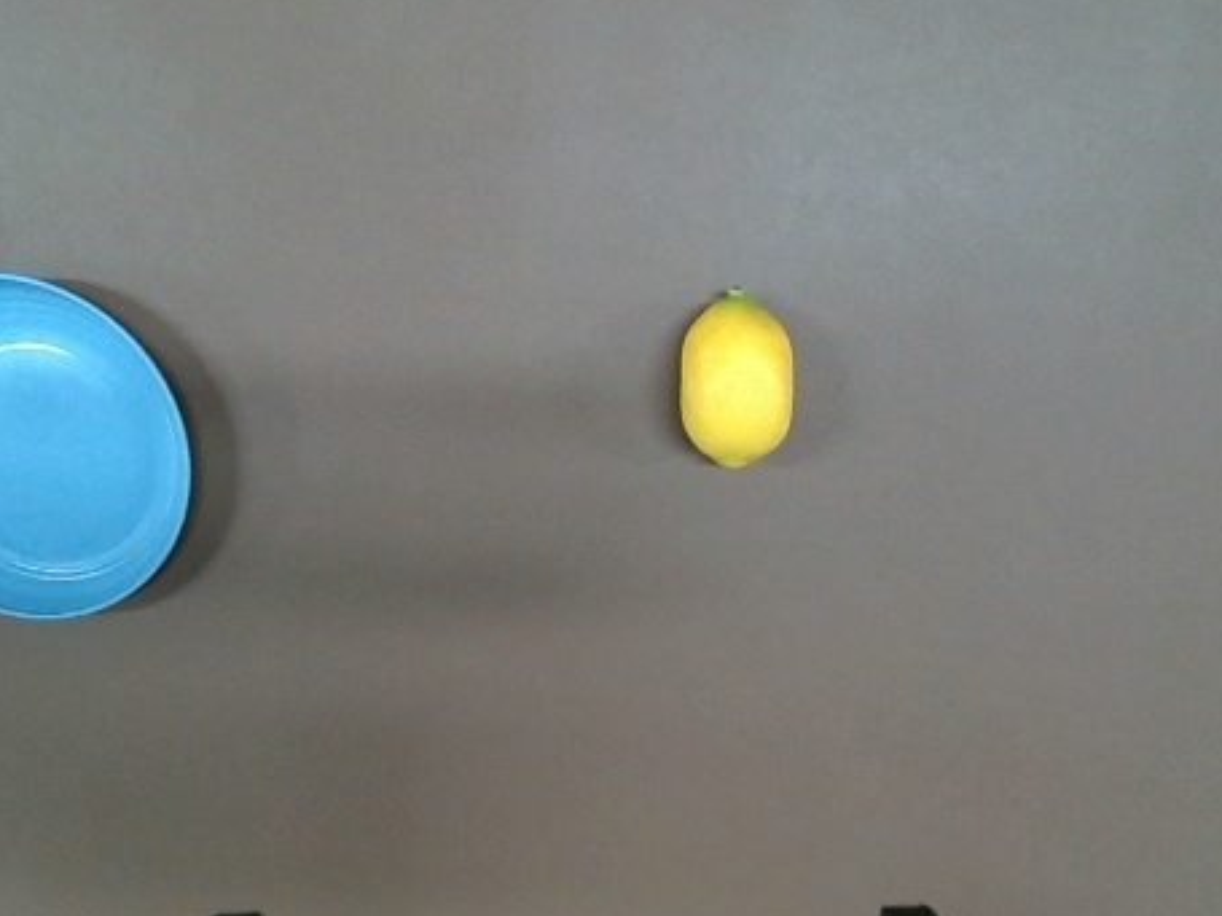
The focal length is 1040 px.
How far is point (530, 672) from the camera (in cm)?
63.0
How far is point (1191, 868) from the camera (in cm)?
64.7
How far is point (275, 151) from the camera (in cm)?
55.1
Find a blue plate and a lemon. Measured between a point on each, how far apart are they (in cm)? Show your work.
Blue plate: at (14, 431), depth ≈ 59.2 cm
Lemon: at (737, 353), depth ≈ 51.4 cm
Offset across the image ≈ 40.9 cm
Depth offset = 59.2 - 51.4 = 7.8 cm
Total distance = √(offset across the image² + depth offset²) = √(40.9² + 7.8²) = 41.6 cm
